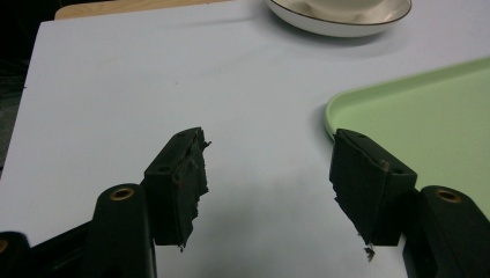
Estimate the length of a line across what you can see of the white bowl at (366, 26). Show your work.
True span ≈ 13.3 cm
Opposite edges: (282, 18), (400, 18)
Apparent span = 400 − 282 = 118 px
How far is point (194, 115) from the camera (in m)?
0.21
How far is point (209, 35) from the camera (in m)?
0.29
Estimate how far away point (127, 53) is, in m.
0.26
